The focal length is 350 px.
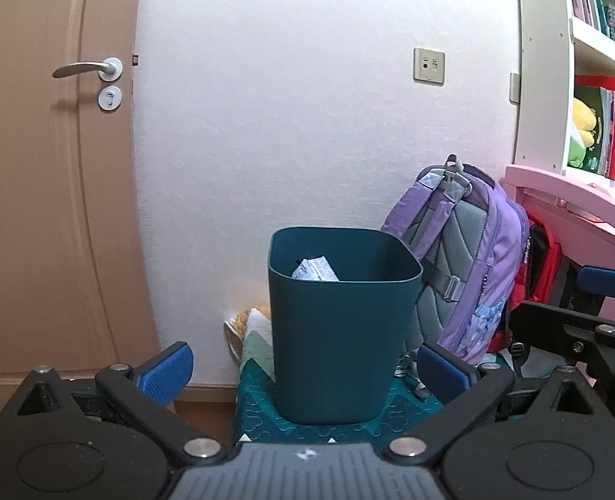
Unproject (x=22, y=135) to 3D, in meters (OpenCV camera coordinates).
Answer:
(-0.619, -0.255, 0.542)

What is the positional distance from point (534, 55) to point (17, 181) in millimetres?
1291

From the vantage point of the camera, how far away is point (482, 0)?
0.67 metres

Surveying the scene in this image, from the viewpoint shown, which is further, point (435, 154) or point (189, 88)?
point (435, 154)

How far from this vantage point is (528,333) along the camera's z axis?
13.3cm

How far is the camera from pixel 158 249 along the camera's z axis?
0.85 metres

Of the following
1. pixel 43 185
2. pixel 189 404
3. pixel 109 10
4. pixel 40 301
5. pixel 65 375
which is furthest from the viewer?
pixel 189 404

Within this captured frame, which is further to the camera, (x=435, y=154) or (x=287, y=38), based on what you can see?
(x=435, y=154)

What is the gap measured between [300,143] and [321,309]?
47.5cm

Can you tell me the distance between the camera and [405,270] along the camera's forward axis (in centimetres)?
55.9

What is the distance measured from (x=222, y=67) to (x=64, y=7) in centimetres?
41.1

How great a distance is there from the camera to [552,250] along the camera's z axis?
2.085 feet

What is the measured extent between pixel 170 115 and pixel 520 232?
0.80m

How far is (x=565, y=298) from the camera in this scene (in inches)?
35.97

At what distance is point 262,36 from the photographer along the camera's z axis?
68.6 cm

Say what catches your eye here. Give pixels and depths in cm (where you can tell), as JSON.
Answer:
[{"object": "white printed wrapper", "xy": [315, 271]}, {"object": "teal quilted mat", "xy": [258, 408], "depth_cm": 58.5}, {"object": "wooden door", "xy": [29, 183], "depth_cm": 58.7}, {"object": "pink desk", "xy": [585, 211], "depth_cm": 56.6}, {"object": "purple backpack", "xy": [468, 272], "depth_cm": 58.8}, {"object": "dark teal bin", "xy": [342, 323], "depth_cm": 46.1}]

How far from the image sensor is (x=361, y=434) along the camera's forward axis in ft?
1.74

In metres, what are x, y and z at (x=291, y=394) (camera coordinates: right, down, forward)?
(-0.026, 0.231, 0.530)
